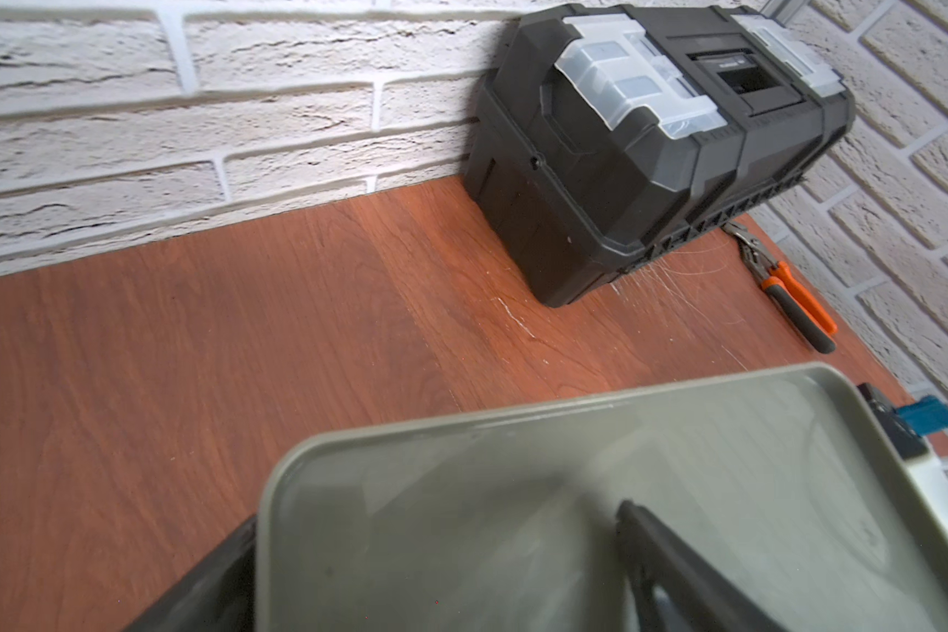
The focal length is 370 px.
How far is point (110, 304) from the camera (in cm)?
28.9
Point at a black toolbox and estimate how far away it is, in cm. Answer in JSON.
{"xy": [653, 116], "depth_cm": 25.9}
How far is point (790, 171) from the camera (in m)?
0.41
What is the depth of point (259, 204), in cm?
34.9
